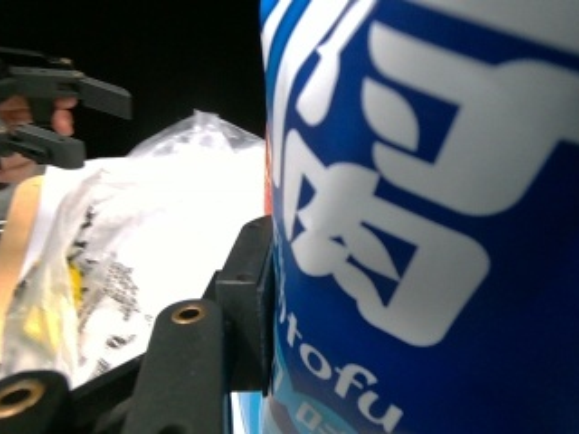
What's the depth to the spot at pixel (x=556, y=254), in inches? 1.7 in
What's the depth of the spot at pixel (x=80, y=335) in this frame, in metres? 0.314 m
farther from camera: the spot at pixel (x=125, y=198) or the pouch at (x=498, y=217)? the spot at pixel (x=125, y=198)
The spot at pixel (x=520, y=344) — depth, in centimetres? 5.0 cm
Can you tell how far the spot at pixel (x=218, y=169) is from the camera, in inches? 14.9 in
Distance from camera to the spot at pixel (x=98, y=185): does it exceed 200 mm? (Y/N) Y
